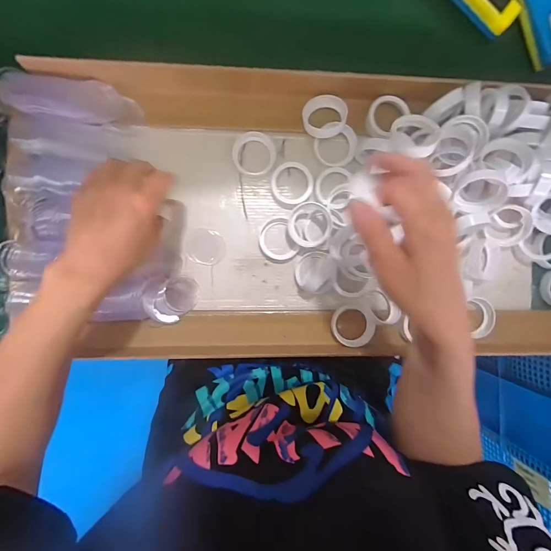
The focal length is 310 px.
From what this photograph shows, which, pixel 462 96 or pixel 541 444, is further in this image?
pixel 541 444

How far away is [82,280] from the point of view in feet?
0.835

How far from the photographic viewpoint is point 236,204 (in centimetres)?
40.1

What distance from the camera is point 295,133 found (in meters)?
0.408

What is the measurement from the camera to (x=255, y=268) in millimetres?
403

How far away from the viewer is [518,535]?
0.237 meters

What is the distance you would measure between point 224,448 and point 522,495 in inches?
10.08

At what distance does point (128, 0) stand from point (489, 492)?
824 mm

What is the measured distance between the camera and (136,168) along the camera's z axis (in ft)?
0.955

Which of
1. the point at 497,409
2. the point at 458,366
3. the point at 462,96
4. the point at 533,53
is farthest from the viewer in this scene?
the point at 497,409

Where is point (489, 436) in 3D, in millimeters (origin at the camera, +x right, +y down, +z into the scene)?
(559, 422, 805)

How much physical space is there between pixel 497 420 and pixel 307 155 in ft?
2.745

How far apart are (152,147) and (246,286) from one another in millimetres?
211

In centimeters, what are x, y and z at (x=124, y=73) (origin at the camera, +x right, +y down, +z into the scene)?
(-17.7, -23.8, 36.1)

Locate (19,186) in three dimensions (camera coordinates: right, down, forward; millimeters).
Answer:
(-298, -104, 358)

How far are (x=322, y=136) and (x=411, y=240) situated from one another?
0.762 ft

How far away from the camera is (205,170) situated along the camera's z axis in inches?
15.81

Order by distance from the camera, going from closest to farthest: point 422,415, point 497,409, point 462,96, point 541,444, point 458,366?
point 458,366 < point 422,415 < point 462,96 < point 541,444 < point 497,409

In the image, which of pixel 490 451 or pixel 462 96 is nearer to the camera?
pixel 462 96

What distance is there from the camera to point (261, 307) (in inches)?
15.98

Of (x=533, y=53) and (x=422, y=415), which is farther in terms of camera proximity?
(x=533, y=53)

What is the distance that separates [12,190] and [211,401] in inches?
13.40

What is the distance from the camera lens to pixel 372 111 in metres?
0.388
